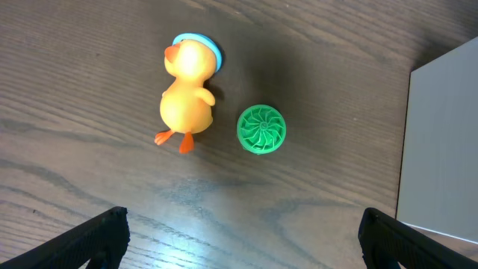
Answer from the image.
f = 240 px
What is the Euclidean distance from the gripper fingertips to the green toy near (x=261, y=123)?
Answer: Roughly 6.4 in.
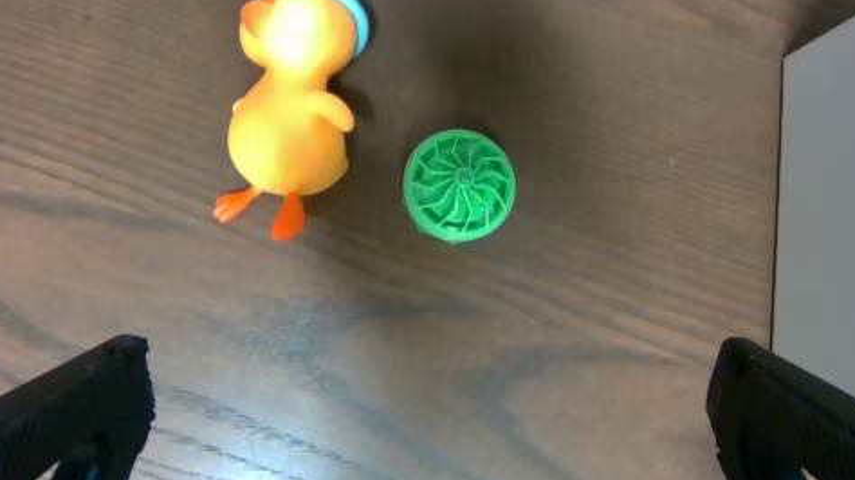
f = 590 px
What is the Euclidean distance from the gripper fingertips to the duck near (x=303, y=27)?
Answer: Roughly 7.5 in.
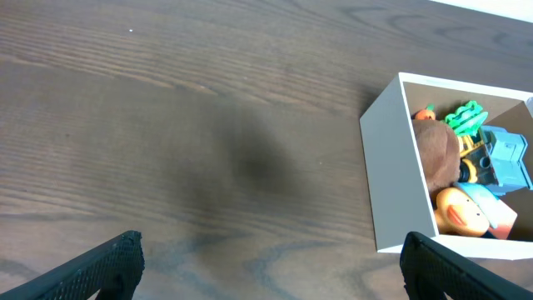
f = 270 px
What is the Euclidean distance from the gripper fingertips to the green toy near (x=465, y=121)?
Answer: Roughly 13.6 in.
